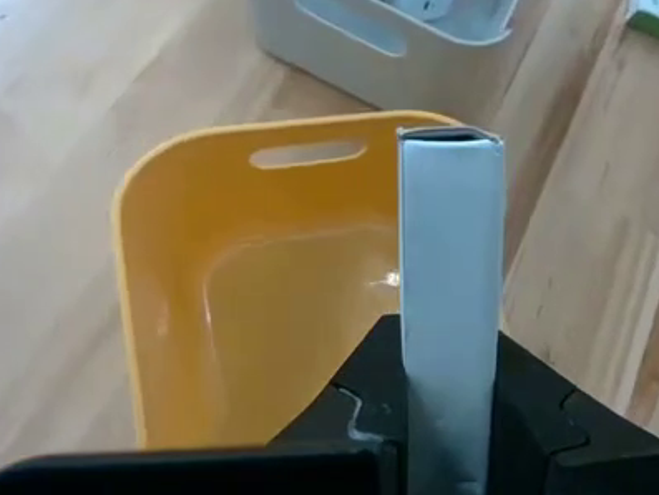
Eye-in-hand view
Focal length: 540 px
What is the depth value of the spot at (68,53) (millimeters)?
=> It's roughly 304 millimeters from the lens.
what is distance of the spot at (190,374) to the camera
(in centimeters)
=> That's 24.3 centimeters.
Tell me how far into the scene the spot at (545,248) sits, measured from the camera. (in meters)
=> The camera is 0.292 meters from the spot at (545,248).
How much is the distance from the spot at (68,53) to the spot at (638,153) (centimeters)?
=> That's roughly 33.6 centimeters.
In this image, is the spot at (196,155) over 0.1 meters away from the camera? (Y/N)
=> Y.
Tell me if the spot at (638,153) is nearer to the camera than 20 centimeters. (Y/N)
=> N.
